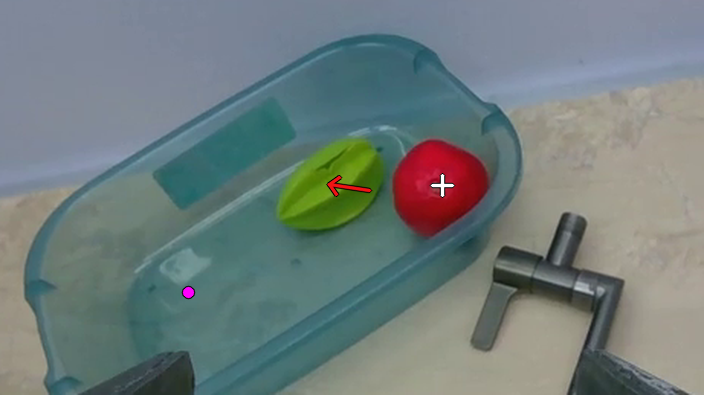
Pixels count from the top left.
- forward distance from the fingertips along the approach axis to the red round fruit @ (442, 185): 27.5 cm
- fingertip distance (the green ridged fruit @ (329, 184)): 40.0 cm
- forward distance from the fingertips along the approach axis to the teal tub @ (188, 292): 28.3 cm
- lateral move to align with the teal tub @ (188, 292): 16.9 cm left
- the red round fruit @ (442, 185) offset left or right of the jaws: 4.0 cm right
